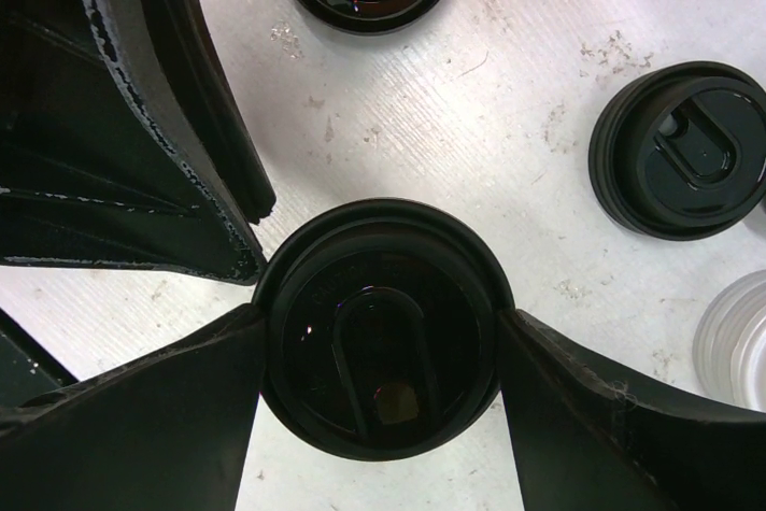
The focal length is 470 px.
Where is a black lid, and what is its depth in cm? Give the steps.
Location: (684, 135)
Edge pixels: (669, 239), (695, 63)
Apparent span = √((695 − 669)² + (239 − 63)²) = 178 px
Real span ≈ 8.7 cm
Depth = focal length × real span ÷ apparent span = 470 × 8.7 ÷ 178 = 23.0 cm
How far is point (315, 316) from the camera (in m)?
0.139
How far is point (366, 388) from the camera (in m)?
0.140
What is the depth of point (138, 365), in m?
0.092
